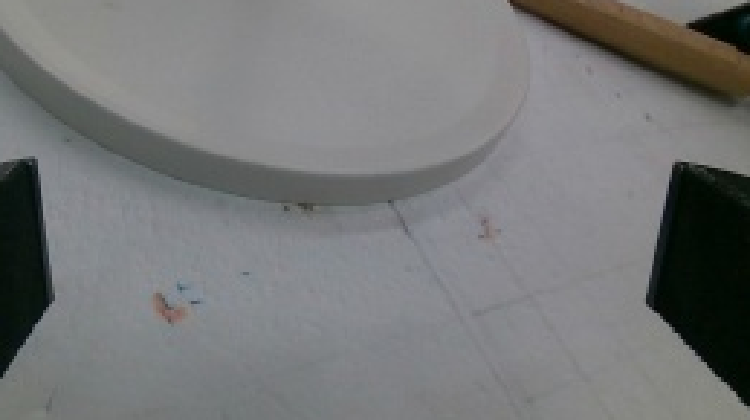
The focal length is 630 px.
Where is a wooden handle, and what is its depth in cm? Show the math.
Location: (626, 30)
Edge pixels: (623, 53), (641, 10)
Apparent size = sqrt((641 - 623)^2 + (53 - 10)^2) = 47 px
Actual size ≈ 2.0 cm
Depth = focal length * actual size / apparent size = 630 * 2.0 / 47 = 26.8 cm
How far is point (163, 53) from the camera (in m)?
0.187
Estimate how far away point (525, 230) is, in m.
0.196
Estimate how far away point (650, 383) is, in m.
0.167
